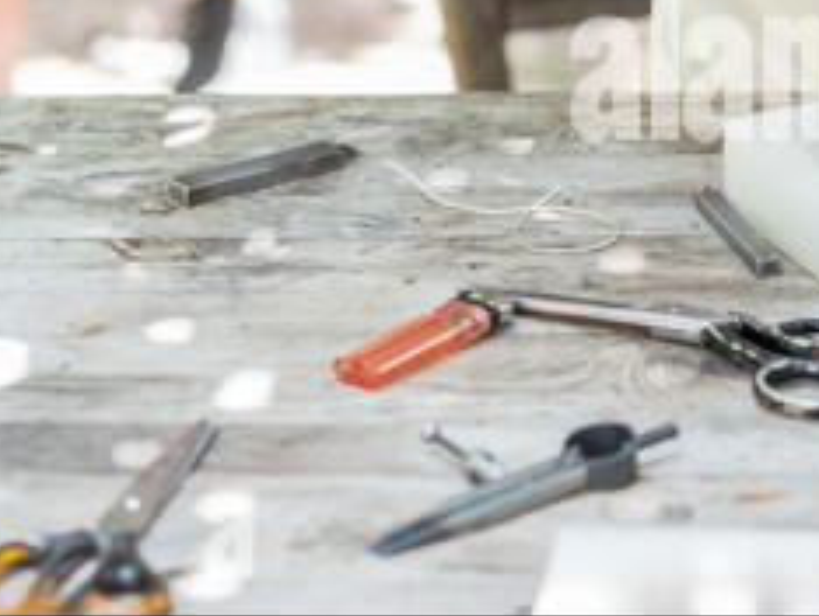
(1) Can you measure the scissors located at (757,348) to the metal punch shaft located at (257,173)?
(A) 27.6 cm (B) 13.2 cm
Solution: (A)
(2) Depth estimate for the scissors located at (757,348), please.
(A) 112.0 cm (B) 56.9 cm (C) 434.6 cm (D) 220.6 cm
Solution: (A)
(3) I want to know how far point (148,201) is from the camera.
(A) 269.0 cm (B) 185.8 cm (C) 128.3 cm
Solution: (C)
